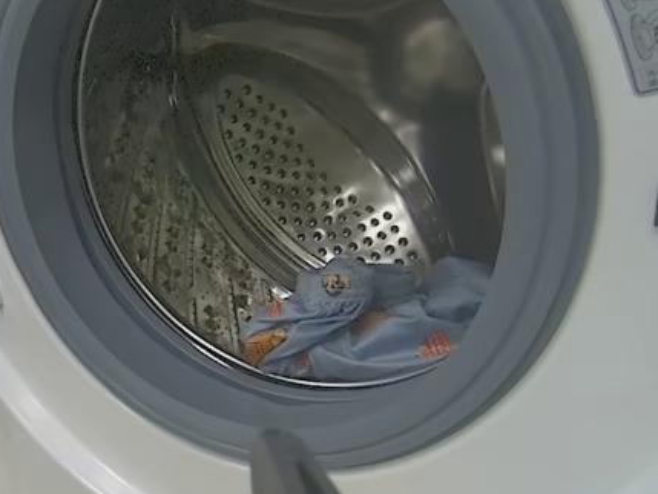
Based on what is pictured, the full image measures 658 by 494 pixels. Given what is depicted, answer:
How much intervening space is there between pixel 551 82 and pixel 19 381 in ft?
1.268

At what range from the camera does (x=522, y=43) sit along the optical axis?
327 mm

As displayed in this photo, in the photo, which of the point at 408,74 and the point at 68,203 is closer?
the point at 68,203

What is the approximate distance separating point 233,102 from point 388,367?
39.5 centimetres

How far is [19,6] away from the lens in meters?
0.404

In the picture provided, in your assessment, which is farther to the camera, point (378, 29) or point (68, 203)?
point (378, 29)

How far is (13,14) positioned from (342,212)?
0.432m

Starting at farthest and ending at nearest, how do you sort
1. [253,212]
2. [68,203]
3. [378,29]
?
[253,212] → [378,29] → [68,203]

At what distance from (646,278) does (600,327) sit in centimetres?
2.7

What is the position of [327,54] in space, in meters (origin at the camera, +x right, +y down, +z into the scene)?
(-0.007, -0.168, 0.739)

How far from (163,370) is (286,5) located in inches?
15.18

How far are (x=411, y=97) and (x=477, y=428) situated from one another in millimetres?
389

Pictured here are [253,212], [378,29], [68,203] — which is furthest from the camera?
[253,212]

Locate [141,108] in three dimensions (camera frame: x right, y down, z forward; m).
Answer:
(-0.183, -0.140, 0.766)

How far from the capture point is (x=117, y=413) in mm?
496

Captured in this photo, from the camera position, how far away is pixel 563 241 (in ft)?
1.136

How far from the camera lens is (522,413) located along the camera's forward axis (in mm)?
383

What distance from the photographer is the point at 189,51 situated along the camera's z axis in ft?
2.610

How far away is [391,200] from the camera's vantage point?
2.490 feet

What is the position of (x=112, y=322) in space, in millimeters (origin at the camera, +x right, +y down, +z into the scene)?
(-143, 48, 502)

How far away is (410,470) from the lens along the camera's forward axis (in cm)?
41.8

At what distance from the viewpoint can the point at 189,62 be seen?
0.799 m
